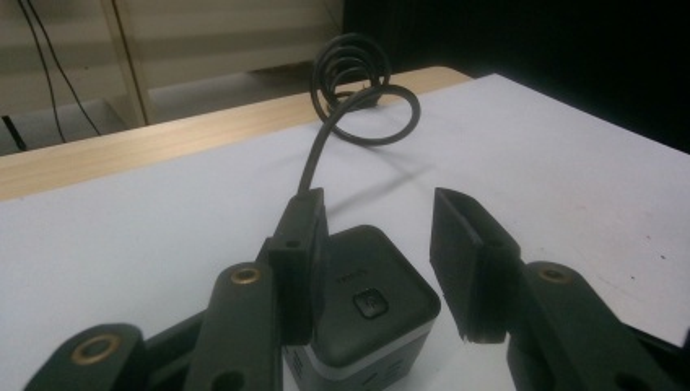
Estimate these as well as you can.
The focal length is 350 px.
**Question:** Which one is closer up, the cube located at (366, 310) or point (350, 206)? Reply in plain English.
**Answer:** In the comparison between the cube located at (366, 310) and point (350, 206), the closer to the camera is the cube located at (366, 310).

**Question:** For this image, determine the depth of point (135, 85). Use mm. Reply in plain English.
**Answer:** Measured from the camera, point (135, 85) is 1246 mm away.

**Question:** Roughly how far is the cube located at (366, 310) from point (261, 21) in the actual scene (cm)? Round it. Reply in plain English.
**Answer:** As the crow flies, the cube located at (366, 310) to point (261, 21) is 149 cm.

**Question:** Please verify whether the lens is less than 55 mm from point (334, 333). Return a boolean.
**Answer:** False

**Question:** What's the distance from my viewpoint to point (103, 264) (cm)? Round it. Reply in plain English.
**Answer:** Point (103, 264) sits 21 cm from the camera.

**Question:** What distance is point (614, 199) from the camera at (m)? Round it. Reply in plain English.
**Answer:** Point (614, 199) lies at roughly 0.33 m from the camera.

